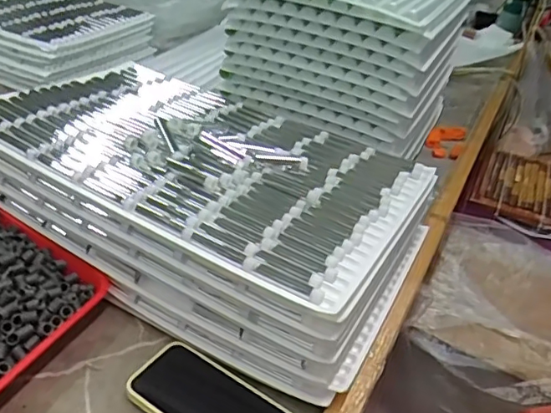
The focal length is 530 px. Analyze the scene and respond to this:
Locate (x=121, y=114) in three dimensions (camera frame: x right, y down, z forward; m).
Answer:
(-0.190, -0.113, 0.648)

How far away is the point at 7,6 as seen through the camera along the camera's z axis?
1.087 meters

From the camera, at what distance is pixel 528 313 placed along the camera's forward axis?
38.29 inches

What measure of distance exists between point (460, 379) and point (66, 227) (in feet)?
2.287

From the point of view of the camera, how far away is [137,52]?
3.886 feet

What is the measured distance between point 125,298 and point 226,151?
193 mm

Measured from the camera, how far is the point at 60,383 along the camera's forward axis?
48.5 cm

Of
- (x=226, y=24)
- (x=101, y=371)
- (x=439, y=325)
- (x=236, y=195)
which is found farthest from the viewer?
(x=439, y=325)

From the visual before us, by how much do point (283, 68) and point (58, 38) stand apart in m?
0.448

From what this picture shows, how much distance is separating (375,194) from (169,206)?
9.06 inches

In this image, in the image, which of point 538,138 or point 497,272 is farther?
point 538,138

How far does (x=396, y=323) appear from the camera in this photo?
58.8 centimetres

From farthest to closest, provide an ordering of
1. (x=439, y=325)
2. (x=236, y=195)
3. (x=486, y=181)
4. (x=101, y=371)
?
(x=486, y=181) → (x=439, y=325) → (x=236, y=195) → (x=101, y=371)

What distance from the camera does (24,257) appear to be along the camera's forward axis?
0.541m

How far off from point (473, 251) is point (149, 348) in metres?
0.768

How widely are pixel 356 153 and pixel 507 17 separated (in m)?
1.351

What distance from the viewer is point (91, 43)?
103.8cm

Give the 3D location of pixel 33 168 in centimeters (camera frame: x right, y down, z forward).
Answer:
(-25.0, -3.9, 54.1)

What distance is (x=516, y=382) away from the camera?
2.843 ft

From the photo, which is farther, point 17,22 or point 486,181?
point 486,181

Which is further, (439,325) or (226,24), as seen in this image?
(439,325)

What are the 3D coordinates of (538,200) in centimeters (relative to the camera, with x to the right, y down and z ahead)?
(65.2, -1.6, 134.7)

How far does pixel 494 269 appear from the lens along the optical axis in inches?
41.47
